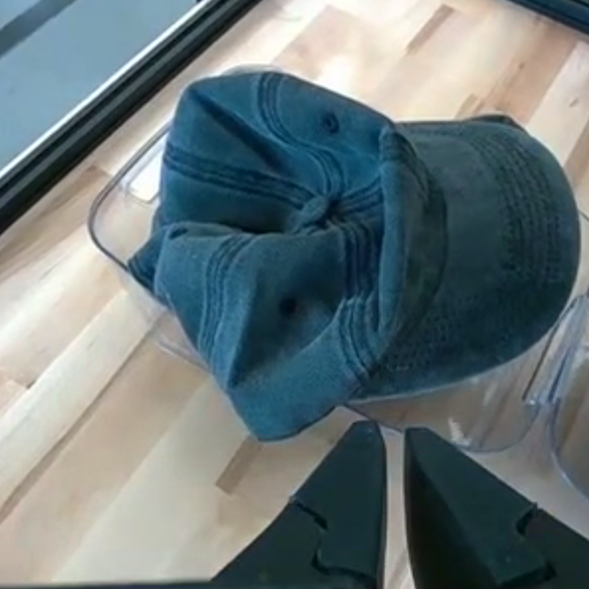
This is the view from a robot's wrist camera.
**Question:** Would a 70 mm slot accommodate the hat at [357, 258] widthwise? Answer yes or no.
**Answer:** no

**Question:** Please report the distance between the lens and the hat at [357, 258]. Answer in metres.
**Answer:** 0.276 m

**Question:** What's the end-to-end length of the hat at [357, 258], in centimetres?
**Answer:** 20.4 cm

